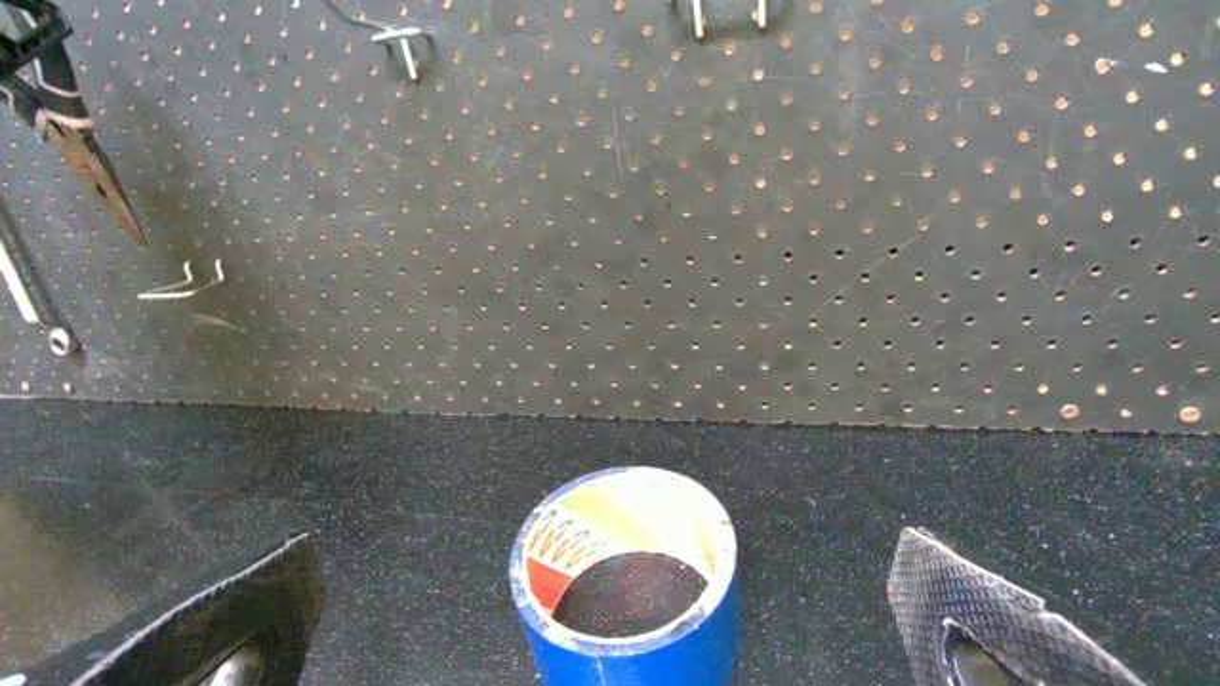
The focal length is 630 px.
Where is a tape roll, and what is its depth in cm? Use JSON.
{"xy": [630, 534], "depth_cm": 28.8}
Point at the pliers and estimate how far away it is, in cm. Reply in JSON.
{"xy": [44, 96], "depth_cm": 34.7}
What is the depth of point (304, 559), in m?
0.092
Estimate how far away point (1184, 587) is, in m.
0.246
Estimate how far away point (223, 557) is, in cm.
34.0
